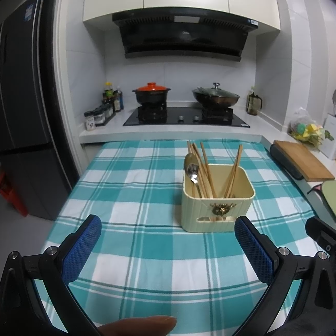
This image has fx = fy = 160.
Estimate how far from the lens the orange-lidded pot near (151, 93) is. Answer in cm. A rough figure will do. 88
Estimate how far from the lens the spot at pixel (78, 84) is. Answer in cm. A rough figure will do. 71
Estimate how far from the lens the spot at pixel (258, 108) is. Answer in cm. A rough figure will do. 107
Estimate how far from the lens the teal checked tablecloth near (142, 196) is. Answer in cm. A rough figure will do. 48
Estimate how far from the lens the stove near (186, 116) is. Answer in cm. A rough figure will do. 96
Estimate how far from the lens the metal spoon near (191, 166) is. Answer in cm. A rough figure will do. 37
